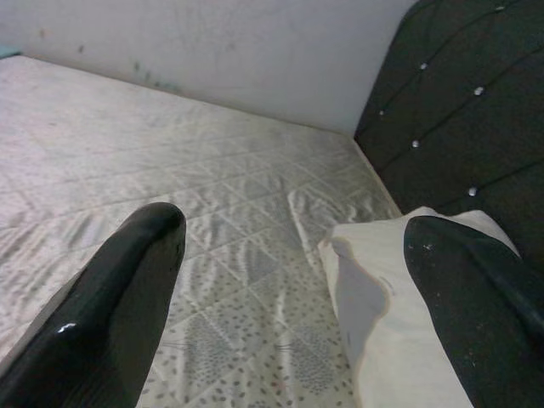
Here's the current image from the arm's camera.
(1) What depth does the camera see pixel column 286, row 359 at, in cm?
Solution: 48.1
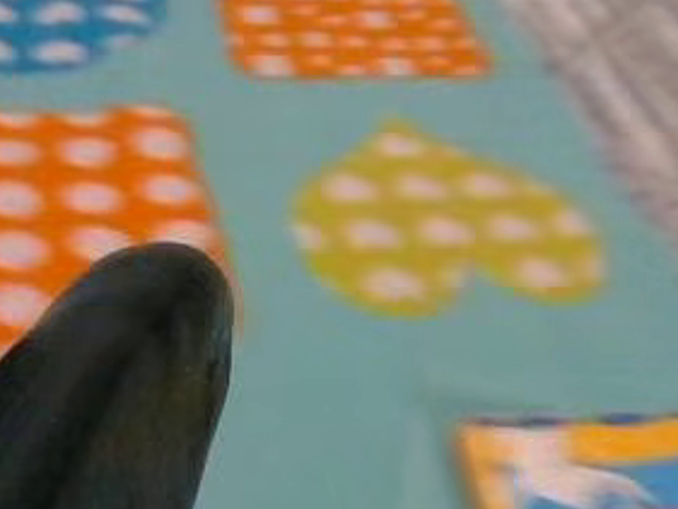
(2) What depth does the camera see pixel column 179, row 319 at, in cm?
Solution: 8.8
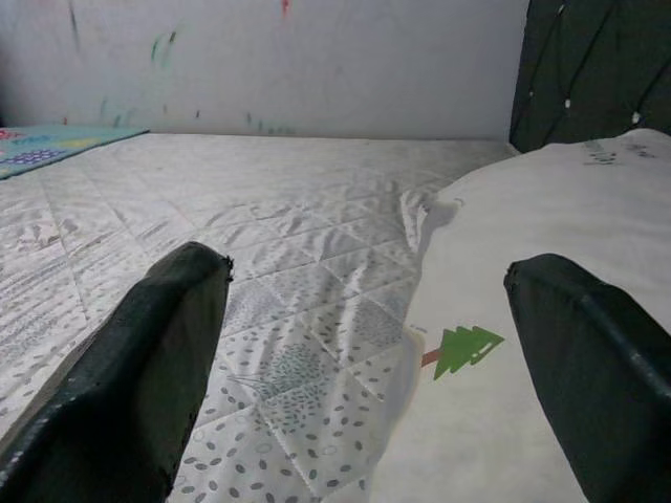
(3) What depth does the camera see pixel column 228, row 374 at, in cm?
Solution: 39.9
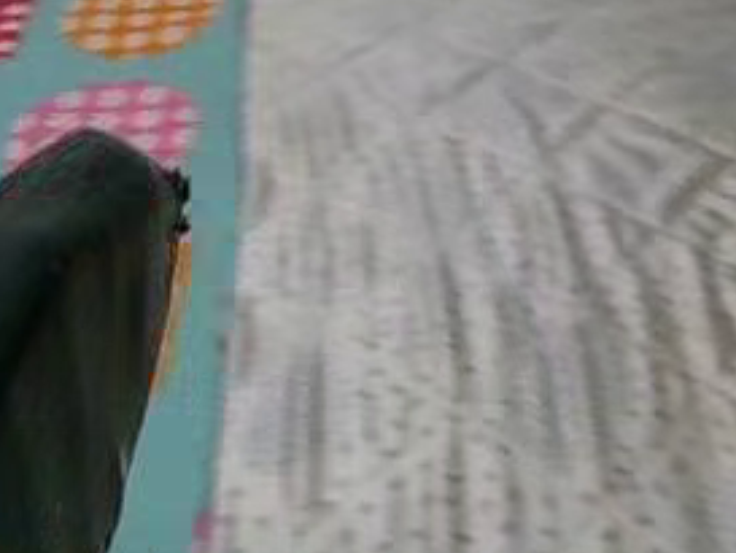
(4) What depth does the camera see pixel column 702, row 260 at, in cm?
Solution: 63.4
